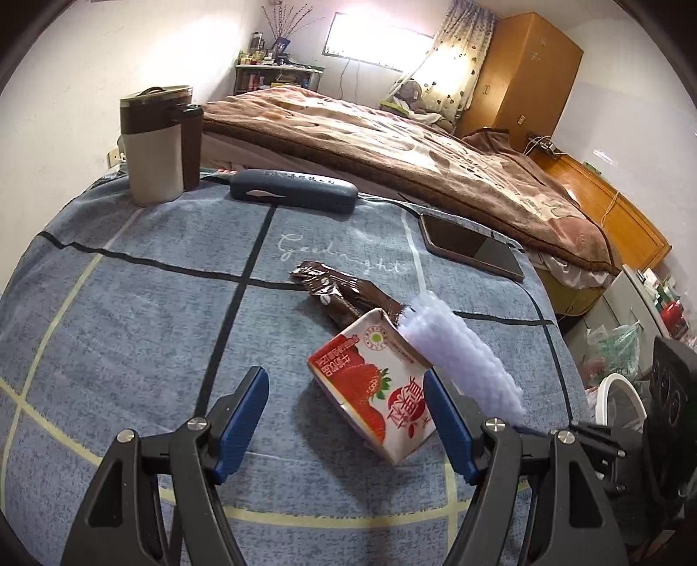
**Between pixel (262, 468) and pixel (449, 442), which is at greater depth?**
pixel (262, 468)

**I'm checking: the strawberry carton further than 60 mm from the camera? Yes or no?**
yes

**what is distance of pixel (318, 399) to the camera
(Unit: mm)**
152

